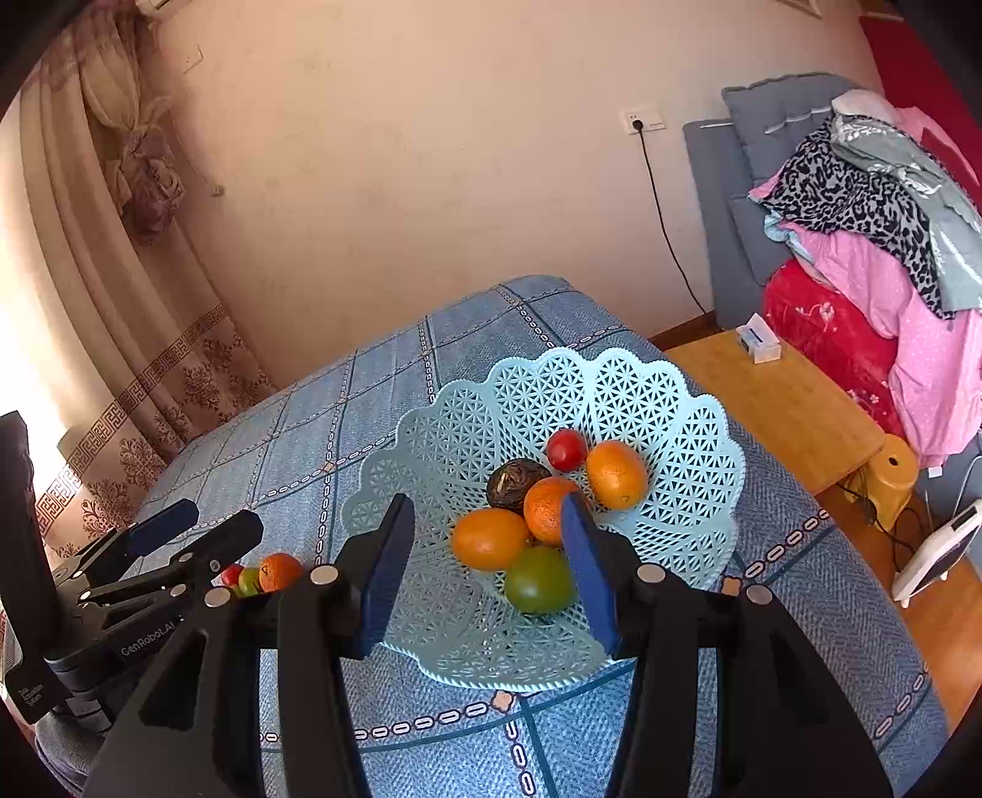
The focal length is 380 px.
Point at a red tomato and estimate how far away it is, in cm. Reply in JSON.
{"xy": [568, 447], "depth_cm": 23.5}
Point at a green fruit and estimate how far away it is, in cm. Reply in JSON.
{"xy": [540, 585], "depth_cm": 16.0}
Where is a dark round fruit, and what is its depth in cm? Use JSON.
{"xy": [509, 483], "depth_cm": 22.0}
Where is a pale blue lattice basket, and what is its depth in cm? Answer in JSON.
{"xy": [455, 622], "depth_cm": 16.9}
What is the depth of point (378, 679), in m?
0.177
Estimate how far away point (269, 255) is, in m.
0.994
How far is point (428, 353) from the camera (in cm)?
45.8
